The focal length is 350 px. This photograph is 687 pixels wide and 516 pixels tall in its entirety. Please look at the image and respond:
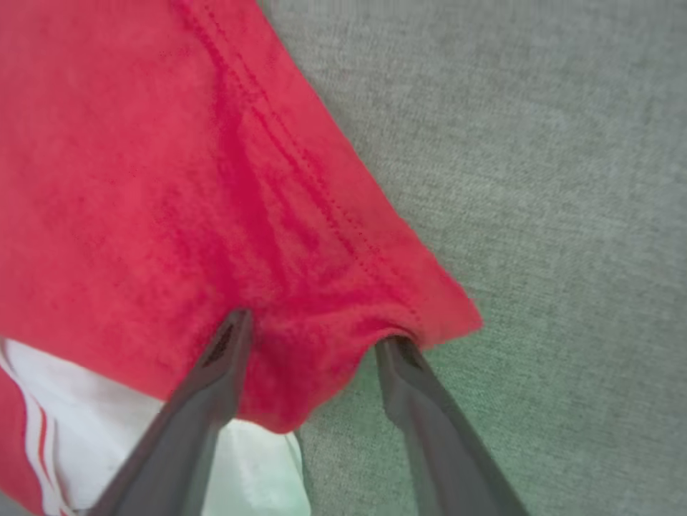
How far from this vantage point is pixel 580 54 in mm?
102

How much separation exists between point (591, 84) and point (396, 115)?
54mm

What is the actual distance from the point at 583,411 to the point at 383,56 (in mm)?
118

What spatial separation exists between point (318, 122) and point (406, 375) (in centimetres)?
7.1

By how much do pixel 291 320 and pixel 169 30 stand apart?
9.4cm

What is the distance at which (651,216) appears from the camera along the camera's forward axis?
10.4 cm

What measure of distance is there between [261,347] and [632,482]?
0.384ft

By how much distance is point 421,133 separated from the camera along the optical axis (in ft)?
0.339

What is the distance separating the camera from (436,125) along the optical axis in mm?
103

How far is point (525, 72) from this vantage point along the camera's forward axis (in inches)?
4.01

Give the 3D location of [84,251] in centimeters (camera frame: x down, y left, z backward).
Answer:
(-0.2, 8.2, -10.3)

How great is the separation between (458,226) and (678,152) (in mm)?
63

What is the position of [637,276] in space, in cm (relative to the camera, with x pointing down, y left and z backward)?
(0.5, -8.1, -10.5)

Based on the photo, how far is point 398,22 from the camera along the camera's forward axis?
102mm

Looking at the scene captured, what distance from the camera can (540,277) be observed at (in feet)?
0.345

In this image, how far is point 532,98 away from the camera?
102mm

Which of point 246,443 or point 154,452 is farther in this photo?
point 246,443

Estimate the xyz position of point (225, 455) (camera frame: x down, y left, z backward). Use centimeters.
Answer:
(6.3, 3.8, -11.0)

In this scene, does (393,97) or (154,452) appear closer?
(154,452)

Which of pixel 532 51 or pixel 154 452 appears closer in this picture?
pixel 154 452

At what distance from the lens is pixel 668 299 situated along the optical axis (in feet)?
0.345
